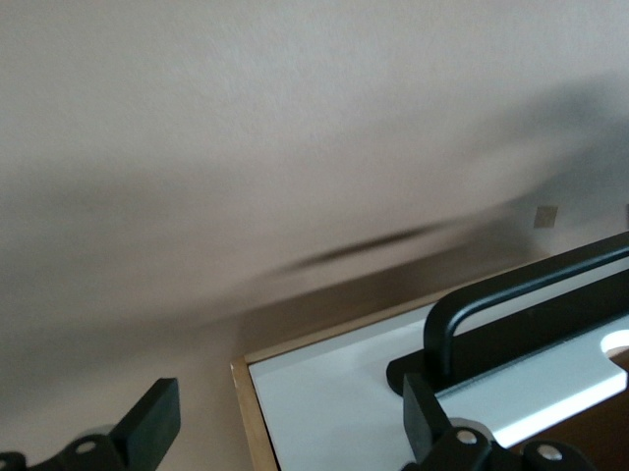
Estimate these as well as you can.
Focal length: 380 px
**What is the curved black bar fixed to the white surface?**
a handle

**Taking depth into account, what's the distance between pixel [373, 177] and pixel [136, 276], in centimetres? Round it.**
19 cm

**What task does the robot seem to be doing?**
It seems to be reaching for the handle on the white panel, perhaps to grasp it.

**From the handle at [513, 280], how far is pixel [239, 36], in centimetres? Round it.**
23 cm

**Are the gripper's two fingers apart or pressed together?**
apart

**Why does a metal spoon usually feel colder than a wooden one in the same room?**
Metal conducts heat away from your hand faster than wood does.

